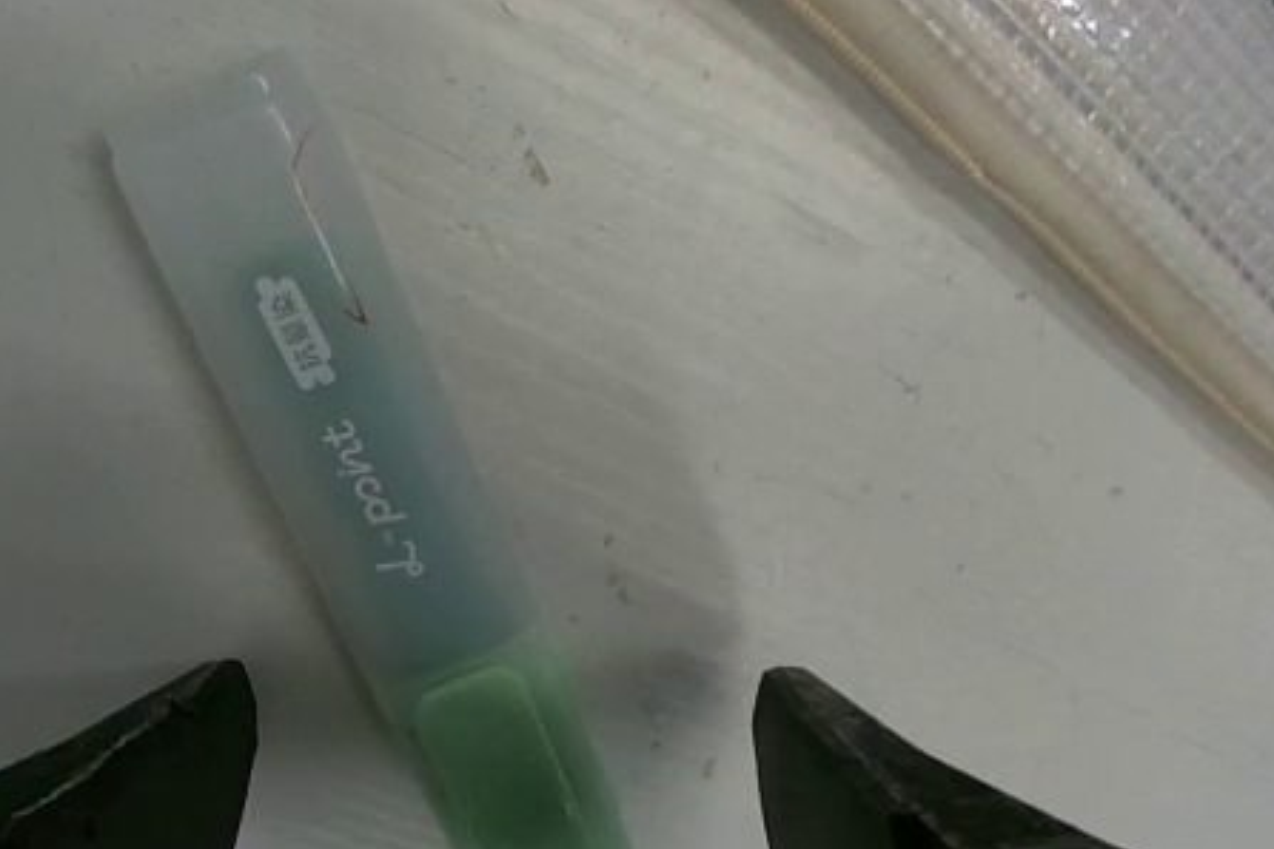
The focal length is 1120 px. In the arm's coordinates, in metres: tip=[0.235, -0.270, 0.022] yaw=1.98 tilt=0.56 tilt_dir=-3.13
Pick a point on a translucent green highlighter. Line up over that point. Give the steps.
Translucent green highlighter: at (237, 183)
Going straight down, the gripper lands at: (497, 678)
Gap right in the image ≈ -0.027 m
Gap up in the image ≈ 0.063 m
Image right, in the arm's axes = (cos(yaw), sin(yaw)) = (cos(1.98), sin(1.98)) = (-0.398, 0.917)
Image up, in the arm's axes = (-sin(yaw), cos(yaw)) = (-0.917, -0.398)
Move = gap right × image right + gap up × image up = -0.027 × (-0.398, 0.917) + 0.063 × (-0.917, -0.398) = (-0.047, -0.050) m
Target = tip + move = (0.235, -0.270) + (-0.047, -0.050) = (0.188, -0.320) m
Distance to move = √((-0.047)² + (-0.050)²) = 0.069 m
Lined up before the move (within 0.02 m)? 0.069 ≥ 0.02, so no
